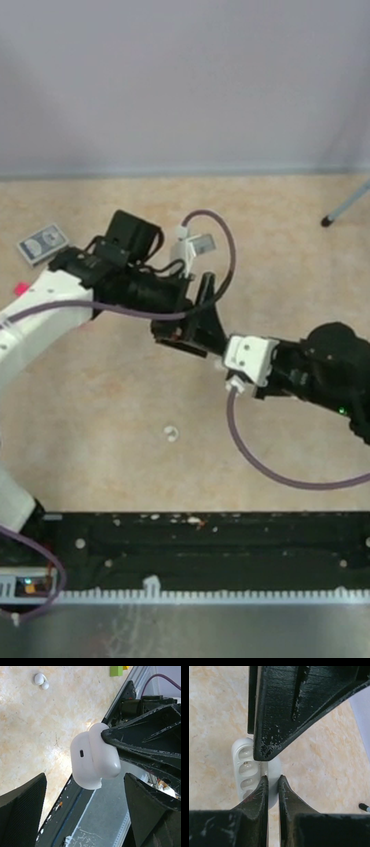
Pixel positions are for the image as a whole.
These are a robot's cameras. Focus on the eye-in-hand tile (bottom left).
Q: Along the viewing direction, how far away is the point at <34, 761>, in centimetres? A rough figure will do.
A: It's roughly 31 cm from the lens.
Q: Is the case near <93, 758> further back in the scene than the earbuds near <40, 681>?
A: No.
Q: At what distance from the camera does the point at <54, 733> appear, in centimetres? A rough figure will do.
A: Roughly 33 cm.
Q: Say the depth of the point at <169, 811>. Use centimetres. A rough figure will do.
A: Maybe 7 cm.
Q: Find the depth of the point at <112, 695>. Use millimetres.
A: Estimated at 474 mm.
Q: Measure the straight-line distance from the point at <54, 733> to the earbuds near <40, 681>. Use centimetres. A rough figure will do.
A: About 10 cm apart.
